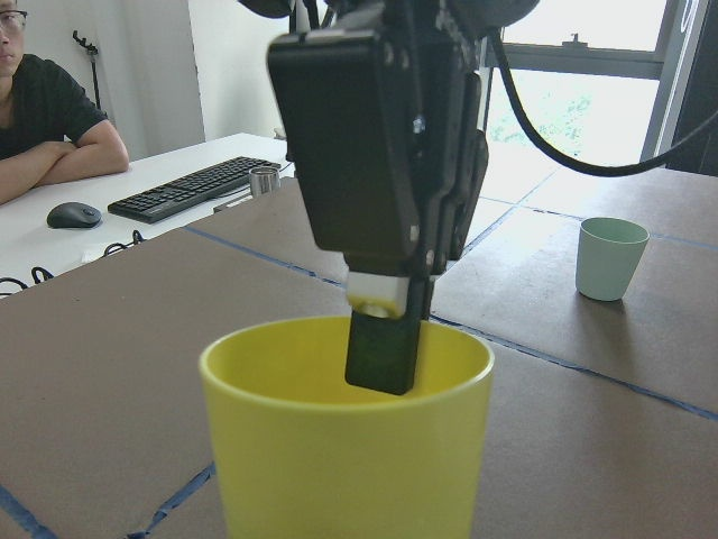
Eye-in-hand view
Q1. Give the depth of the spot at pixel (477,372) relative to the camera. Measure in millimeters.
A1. 198

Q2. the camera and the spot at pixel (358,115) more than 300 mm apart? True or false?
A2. False

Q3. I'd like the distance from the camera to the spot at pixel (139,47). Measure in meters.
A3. 2.255

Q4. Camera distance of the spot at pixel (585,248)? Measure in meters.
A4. 0.613

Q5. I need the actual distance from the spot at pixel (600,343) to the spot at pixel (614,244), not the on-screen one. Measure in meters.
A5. 0.114

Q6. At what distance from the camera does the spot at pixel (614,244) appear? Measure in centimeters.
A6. 58.4

